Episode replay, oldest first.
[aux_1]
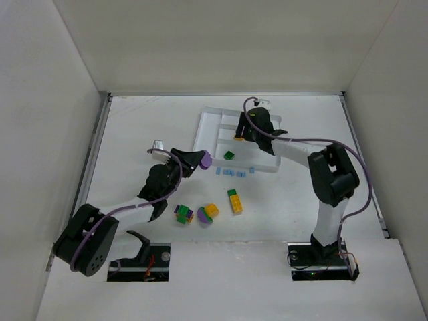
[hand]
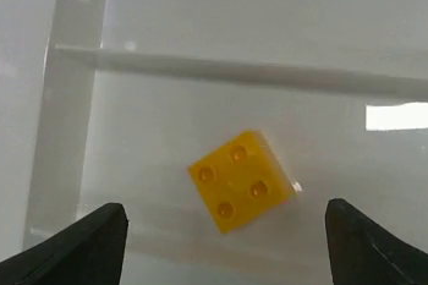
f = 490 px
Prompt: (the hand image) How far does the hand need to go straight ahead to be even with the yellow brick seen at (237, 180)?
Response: Around 1.3 inches.

